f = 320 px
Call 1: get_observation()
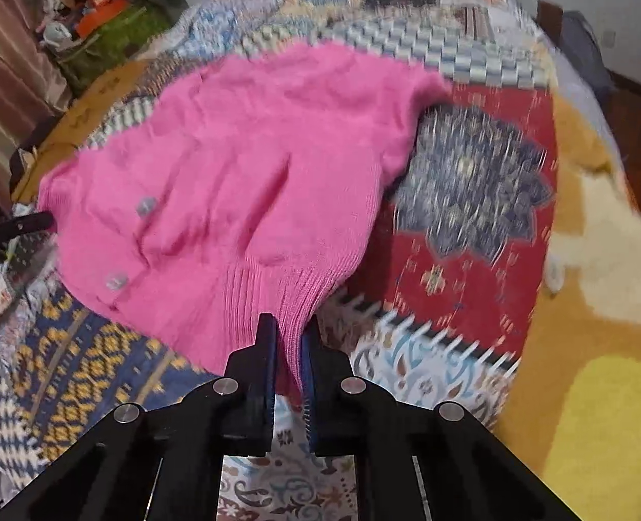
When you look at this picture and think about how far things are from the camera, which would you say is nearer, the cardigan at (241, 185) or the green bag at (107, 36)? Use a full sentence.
Between the cardigan at (241, 185) and the green bag at (107, 36), the lens is nearest to the cardigan.

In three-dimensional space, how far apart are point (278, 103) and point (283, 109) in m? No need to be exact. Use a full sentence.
The real-world distance between point (278, 103) and point (283, 109) is approximately 0.01 metres.

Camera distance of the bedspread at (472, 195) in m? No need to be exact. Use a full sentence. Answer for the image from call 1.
The distance from the camera to the bedspread at (472, 195) is 0.18 metres.

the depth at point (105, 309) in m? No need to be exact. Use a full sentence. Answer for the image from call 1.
The z-distance from the camera to point (105, 309) is 0.16 metres.

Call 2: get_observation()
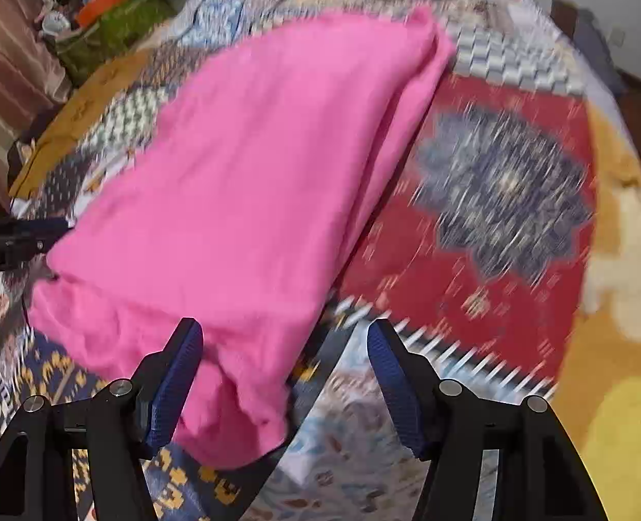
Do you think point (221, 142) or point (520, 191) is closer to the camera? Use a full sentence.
Looking at point (221, 142) and point (520, 191), what sits nearer the lens is point (520, 191).

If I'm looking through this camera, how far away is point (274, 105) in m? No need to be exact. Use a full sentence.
Point (274, 105) is at a depth of 0.20 metres.

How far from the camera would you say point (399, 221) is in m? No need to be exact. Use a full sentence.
From where the picture was taken, point (399, 221) is about 0.18 metres away.

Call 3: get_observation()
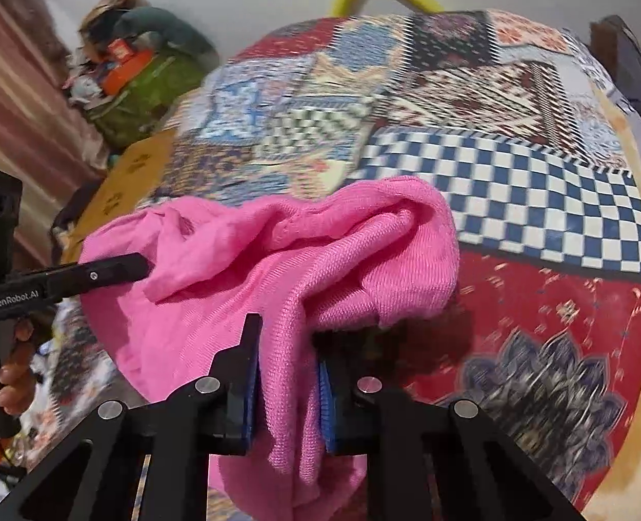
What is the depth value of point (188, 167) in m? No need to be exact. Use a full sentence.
Point (188, 167) has a depth from the camera of 0.52 metres.

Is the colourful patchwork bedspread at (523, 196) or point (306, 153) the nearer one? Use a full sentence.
Looking at the colourful patchwork bedspread at (523, 196) and point (306, 153), what sits nearer the lens is the colourful patchwork bedspread at (523, 196).

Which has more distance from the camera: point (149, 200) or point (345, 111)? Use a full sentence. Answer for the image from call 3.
As for point (345, 111) and point (149, 200), the farther away is point (149, 200).

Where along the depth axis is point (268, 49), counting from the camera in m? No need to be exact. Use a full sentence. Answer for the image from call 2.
The distance from the camera to point (268, 49) is 0.24 metres.

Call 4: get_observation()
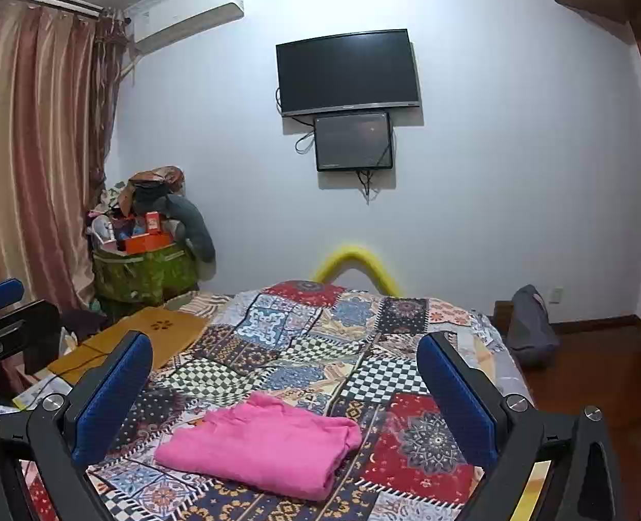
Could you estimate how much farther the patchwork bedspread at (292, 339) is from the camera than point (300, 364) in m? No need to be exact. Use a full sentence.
The range offset of the patchwork bedspread at (292, 339) beyond point (300, 364) is 0.14 metres.

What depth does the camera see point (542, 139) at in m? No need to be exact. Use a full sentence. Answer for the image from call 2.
The depth of point (542, 139) is 0.16 metres.

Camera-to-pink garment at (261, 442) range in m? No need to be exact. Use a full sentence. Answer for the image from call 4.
The camera sees the pink garment at (261, 442) at a depth of 0.39 metres.

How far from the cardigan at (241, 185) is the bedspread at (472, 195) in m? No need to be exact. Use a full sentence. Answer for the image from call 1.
The cardigan at (241, 185) lies at a distance from the bedspread at (472, 195) of about 0.14 metres.

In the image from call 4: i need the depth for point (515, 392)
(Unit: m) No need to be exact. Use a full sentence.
The depth of point (515, 392) is 0.56 metres.

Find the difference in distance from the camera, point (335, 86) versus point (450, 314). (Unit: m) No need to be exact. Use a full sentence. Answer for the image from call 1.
Behind point (450, 314), at a greater camera distance, sits point (335, 86), by 0.04 metres.

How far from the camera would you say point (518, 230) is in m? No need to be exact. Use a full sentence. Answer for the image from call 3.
As far as I can tell, point (518, 230) is 0.18 metres from the camera.

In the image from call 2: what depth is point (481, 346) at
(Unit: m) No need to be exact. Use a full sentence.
Point (481, 346) sits 0.15 metres from the camera.

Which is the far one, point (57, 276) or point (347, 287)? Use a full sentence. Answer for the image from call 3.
When point (57, 276) and point (347, 287) are compared by camera distance, the farther is point (57, 276).

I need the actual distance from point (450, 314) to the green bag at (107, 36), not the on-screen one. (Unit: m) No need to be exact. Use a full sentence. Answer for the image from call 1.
The Euclidean distance from point (450, 314) to the green bag at (107, 36) measures 1.67 metres.

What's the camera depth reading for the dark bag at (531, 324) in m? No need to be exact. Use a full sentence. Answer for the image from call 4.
The depth of the dark bag at (531, 324) is 1.33 metres.

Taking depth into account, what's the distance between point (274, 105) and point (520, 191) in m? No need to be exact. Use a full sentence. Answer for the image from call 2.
The distance from point (274, 105) to point (520, 191) is 0.17 metres.

